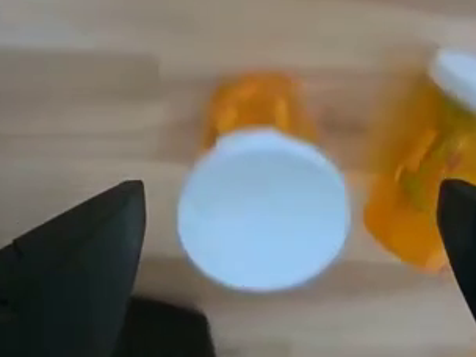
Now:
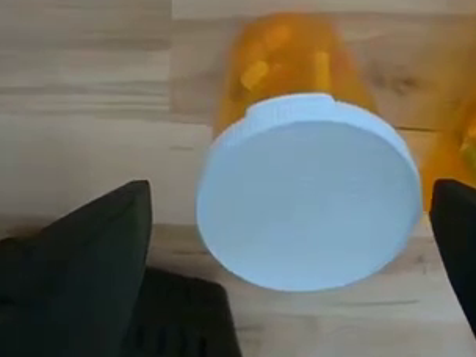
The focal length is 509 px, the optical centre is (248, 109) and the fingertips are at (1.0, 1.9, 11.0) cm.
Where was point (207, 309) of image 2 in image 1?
[190, 330]
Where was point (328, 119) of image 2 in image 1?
[274, 148]
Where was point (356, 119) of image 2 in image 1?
[295, 148]
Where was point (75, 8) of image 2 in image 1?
[81, 69]
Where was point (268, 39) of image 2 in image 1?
[238, 92]
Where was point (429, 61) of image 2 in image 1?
[366, 110]
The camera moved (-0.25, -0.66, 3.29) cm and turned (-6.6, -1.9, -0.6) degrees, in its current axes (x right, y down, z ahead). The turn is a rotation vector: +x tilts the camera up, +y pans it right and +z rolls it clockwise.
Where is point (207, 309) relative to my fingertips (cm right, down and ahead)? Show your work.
In image 1: (190, 330)
Lens distortion: small
With the camera's turn undone = (190, 330) rotated by (6.6, 1.9, 0.6) degrees = (207, 262)
Disparity in y = 262 - 309 = -47 px
Pixels from centre = 262 - 109 = 153 px
Depth = (focal length × move down - pixels from centre × move ahead) / disparity = (509 × (-0.66) - 153 × 3.29) / (-47) = (-335.94 - 503.37) / (-47) = -839.31 / (-47) = 17.9 cm
Right of the camera = (x - centre x) × depth / focal length = (207 - 248) × 17.9 / 509 = -1.4 cm
Down from the camera = (y - centre y) × depth / focal length = (309 - 109) × 17.9 / 509 = 7.0 cm
From the fingertips = (right, down, depth) - fingertips = (-1.4, 7.0, 17.9) - (1.0, 1.9, 11.0) = (-2.4, 5.1, 6.9) cm
Between the fingers? no
